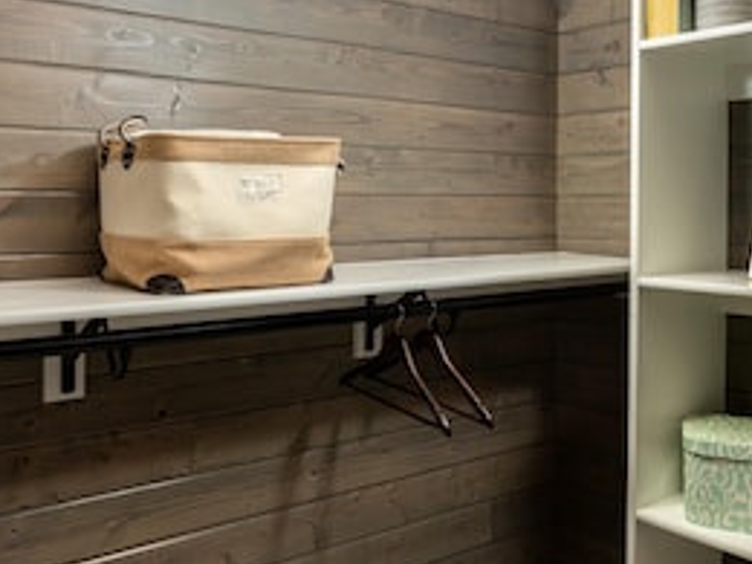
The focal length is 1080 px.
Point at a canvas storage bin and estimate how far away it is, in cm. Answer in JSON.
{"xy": [215, 206], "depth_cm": 163.7}
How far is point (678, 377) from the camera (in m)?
2.101
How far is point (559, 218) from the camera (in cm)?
256.2
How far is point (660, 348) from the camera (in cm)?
206.3
